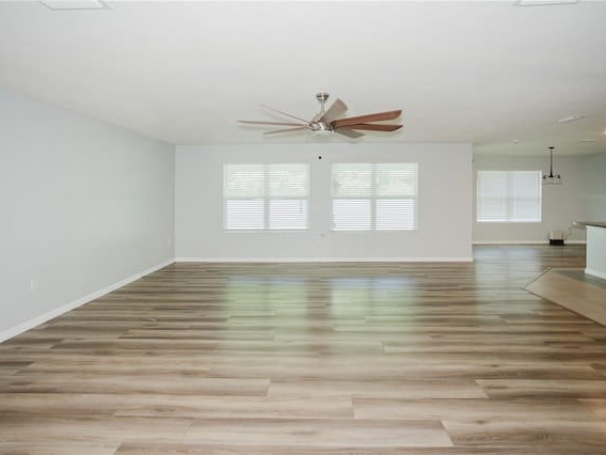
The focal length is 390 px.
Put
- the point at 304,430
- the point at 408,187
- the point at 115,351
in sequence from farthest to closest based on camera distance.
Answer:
the point at 408,187
the point at 115,351
the point at 304,430

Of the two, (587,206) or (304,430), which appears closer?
(304,430)

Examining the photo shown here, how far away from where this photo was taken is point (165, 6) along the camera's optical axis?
2326 mm

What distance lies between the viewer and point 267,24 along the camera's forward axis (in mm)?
2532

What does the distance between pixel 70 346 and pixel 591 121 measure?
7195 mm

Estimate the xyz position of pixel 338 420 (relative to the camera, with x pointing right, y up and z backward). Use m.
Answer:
(0.21, -1.12, -2.26)

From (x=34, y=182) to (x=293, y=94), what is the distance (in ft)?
9.28

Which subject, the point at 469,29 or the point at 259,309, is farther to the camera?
the point at 259,309

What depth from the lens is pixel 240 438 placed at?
6.92 ft

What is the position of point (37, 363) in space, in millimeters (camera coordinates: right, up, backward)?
(-2075, -1066, -3123)

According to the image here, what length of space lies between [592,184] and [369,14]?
11.2 meters

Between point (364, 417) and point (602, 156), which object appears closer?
point (364, 417)

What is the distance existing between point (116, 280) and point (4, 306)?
2151mm

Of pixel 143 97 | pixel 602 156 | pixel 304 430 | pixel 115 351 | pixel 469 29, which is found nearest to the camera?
pixel 304 430

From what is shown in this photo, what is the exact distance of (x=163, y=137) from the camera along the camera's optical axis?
7029mm

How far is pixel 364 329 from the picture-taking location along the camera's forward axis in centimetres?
385

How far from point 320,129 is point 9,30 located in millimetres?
2540

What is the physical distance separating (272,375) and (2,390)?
70.8 inches

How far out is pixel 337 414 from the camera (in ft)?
7.61

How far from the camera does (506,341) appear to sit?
347 centimetres

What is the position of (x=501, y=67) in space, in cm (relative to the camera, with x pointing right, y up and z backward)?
(172, 138, -334)

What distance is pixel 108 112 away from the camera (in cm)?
496

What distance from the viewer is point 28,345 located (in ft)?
11.6
